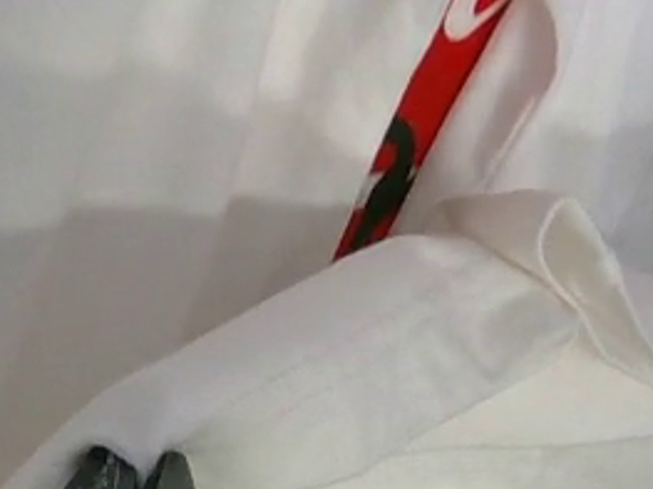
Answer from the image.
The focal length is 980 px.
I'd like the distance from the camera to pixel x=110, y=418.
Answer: 14.0 cm.
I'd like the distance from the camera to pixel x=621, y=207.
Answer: 35.1 cm.
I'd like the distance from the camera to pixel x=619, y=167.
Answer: 33.9 cm.
